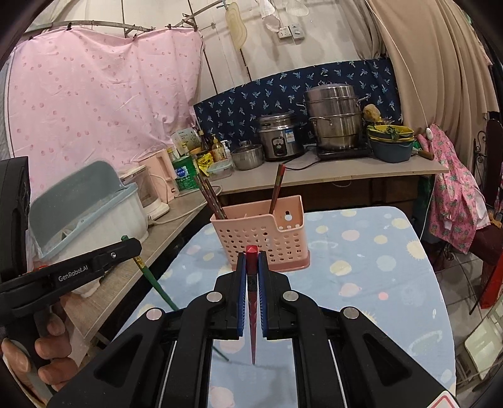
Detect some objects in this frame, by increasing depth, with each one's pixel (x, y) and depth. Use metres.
- pink plastic basket: [281, 234]; 0.367 m
- stainless steel pot: [329, 90]; 0.707 m
- stainless steel pot: [334, 105]; 0.736 m
- stainless steel pot: [341, 131]; 0.792 m
- silver rice cooker: [279, 134]; 0.972 m
- stainless steel pot: [249, 157]; 1.042 m

